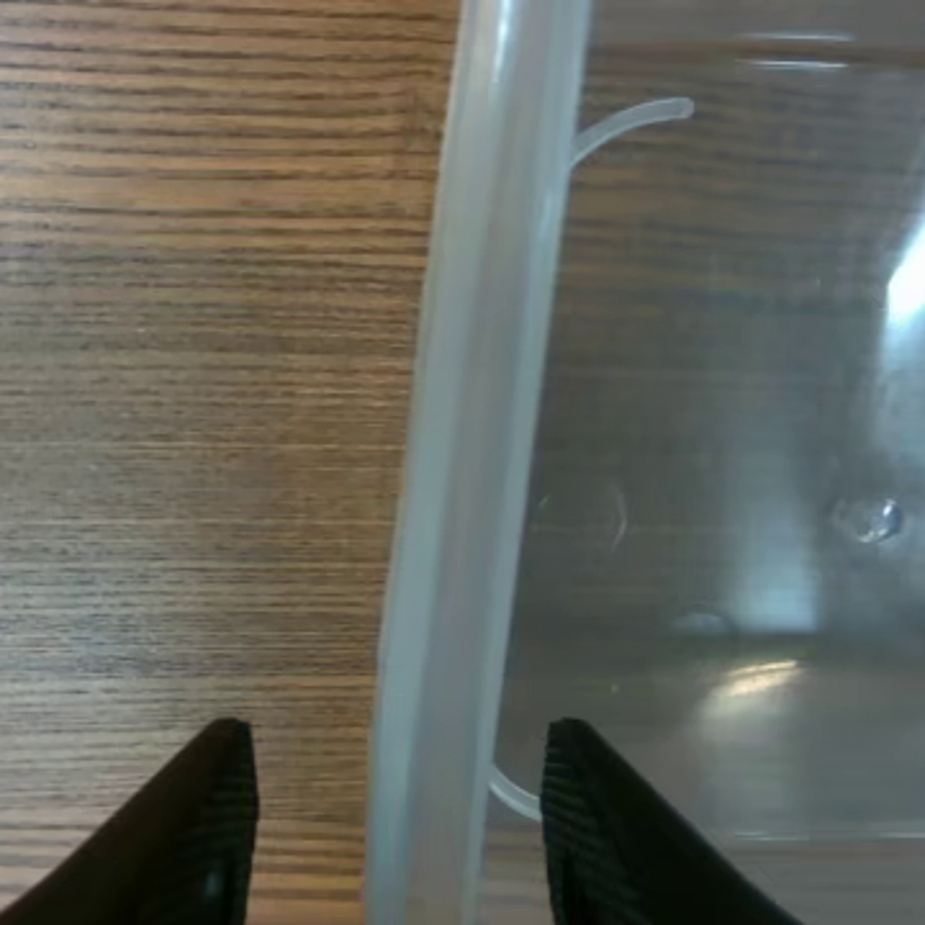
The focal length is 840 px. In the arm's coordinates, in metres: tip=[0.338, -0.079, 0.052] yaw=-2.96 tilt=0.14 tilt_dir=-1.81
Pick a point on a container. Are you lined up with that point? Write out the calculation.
Container: at (813, 535)
Going straight down, the gripper lands at: (382, 533)
Gap right in the image ≈ 0.084 m
Gap up in the image ≈ -0.002 m
Image right, in the arm's axes = (cos(yaw), sin(yaw)) = (cos(-2.96), sin(-2.96)) = (-0.984, -0.181)
Image up, in the arm's axes = (-sin(yaw), cos(yaw)) = (0.181, -0.984)
Move = gap right × image right + gap up × image up = 0.084 × (-0.984, -0.181) + (-0.002) × (0.181, -0.984) = (-0.083, -0.013) m
Target = tip + move = (0.338, -0.079) + (-0.083, -0.013) = (0.255, -0.092) m
Length of the move = √((-0.083)² + (-0.013)²) = 0.084 m
Lined up (within 0.02 m)? 0.084 ≥ 0.02, so no
